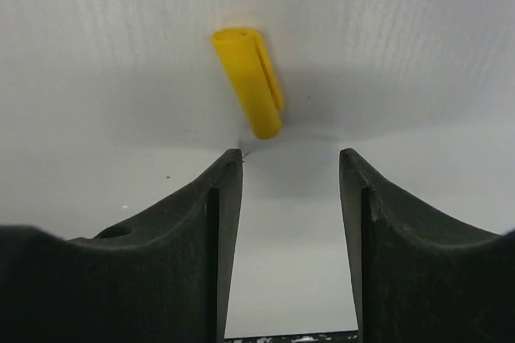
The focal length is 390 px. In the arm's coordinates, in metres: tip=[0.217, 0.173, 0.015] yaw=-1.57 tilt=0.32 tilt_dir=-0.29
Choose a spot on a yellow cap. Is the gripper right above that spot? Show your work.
Yellow cap: pixel (241, 50)
Going straight down, the gripper lands at: (289, 146)
Offset right in the image ~ -0.015 m
Offset up in the image ~ 0.046 m
Image right, in the arm's axes = (cos(yaw), sin(yaw)) = (cos(-1.57), sin(-1.57)) = (0.001, -1.000)
Image up, in the arm's axes = (-sin(yaw), cos(yaw)) = (1.000, 0.001)
Move = offset right * image right + offset up * image up = -0.015 * (0.001, -1.000) + 0.046 * (1.000, 0.001) = (0.046, 0.015) m
New position = tip + move = (0.217, 0.173) + (0.046, 0.015) = (0.263, 0.188) m
Distance to move = sqrt(0.046**2 + 0.015**2) = 0.048 m
Lined up (within 0.02 m)? 0.048 >= 0.02, so no
